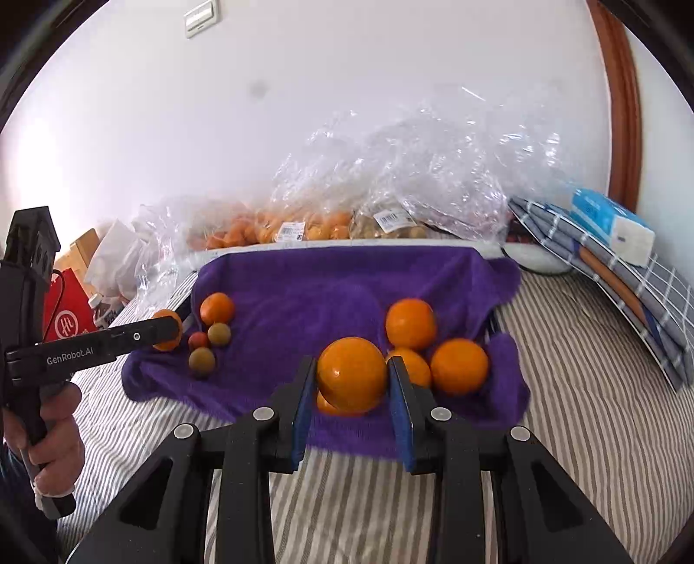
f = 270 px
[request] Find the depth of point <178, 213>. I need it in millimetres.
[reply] approx. 335 mm
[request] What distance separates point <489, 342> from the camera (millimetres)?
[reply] approx. 180 mm
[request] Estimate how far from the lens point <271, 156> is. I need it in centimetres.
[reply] approx. 42 cm
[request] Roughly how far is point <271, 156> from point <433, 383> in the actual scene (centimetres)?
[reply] approx. 45 cm
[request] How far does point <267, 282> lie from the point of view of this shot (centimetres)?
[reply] approx. 32 cm
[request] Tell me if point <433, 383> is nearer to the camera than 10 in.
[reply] yes
